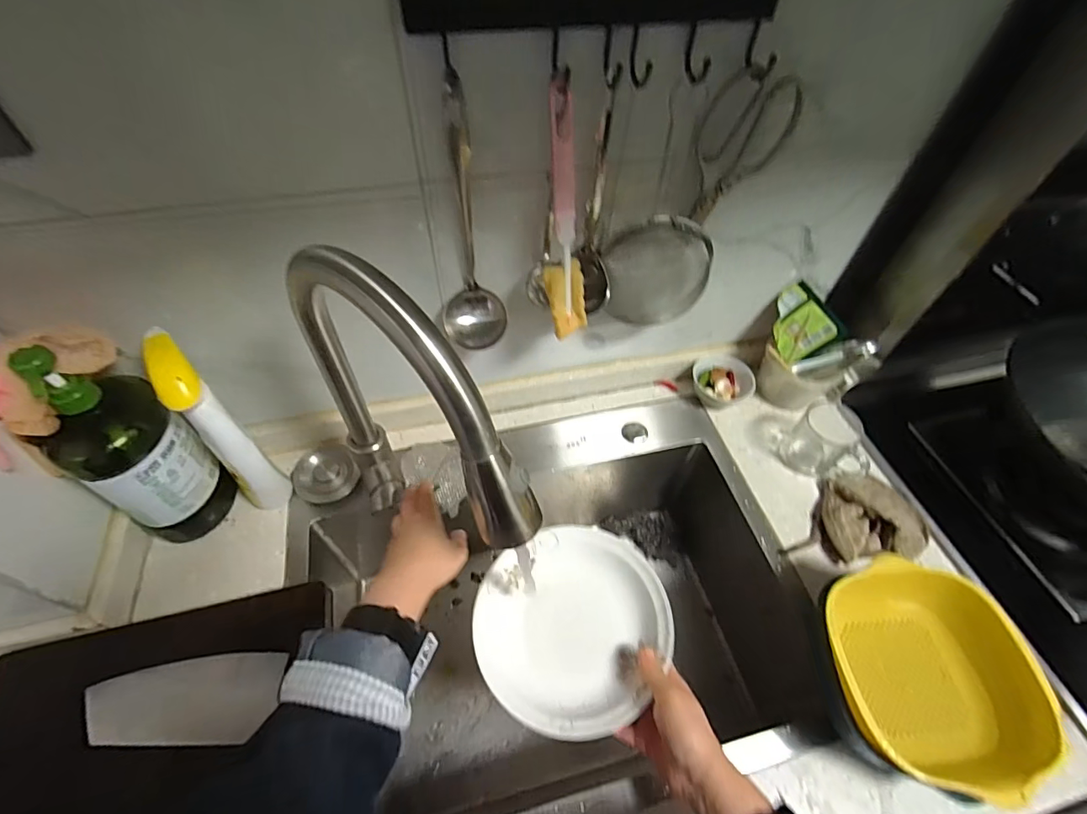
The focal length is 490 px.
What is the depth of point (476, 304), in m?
0.436
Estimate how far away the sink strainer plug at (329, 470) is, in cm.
62.1
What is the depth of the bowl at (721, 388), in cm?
73.0
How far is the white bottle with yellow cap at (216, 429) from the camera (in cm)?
52.0
